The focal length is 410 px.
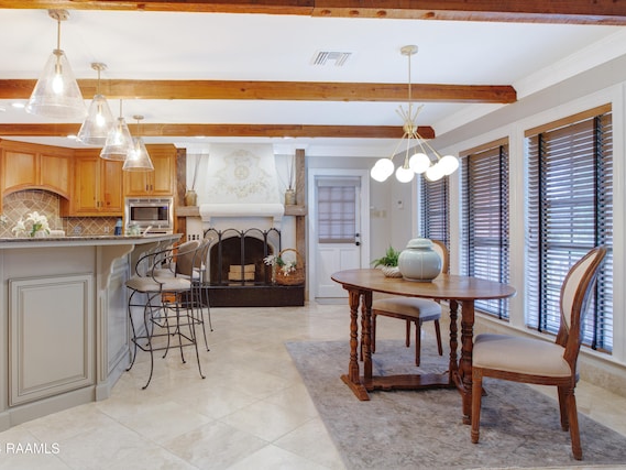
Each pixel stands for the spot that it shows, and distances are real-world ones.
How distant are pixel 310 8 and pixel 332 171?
14.7 ft

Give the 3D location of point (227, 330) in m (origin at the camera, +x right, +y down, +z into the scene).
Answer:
(-0.95, 1.06, 4.55)

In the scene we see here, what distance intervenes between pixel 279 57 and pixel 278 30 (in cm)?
45

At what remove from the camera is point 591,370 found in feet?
9.75

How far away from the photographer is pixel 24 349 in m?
2.31

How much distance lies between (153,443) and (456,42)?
10.2 feet

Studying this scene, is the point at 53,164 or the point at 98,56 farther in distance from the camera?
the point at 53,164

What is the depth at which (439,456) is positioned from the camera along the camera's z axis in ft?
6.48

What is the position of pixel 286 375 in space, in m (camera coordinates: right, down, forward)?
(-0.20, 1.07, 3.13)

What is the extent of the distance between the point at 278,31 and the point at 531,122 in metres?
2.32

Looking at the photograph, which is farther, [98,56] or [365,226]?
[365,226]

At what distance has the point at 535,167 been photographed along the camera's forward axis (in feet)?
11.6

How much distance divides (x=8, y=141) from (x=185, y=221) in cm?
254

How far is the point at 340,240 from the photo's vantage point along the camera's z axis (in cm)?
668

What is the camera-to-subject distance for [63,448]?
206 cm

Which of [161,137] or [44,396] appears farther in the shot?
[161,137]

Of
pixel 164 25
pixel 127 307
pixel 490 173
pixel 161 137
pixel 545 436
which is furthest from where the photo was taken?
pixel 161 137

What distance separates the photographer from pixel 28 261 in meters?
2.30

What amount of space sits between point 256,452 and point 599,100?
3.19 meters

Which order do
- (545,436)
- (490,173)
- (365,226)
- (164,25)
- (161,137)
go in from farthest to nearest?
(365,226) → (161,137) → (490,173) → (164,25) → (545,436)

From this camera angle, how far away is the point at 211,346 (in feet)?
12.9

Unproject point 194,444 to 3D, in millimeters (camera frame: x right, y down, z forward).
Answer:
(-608, 1069, 2108)

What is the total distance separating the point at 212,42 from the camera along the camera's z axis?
2.85 meters
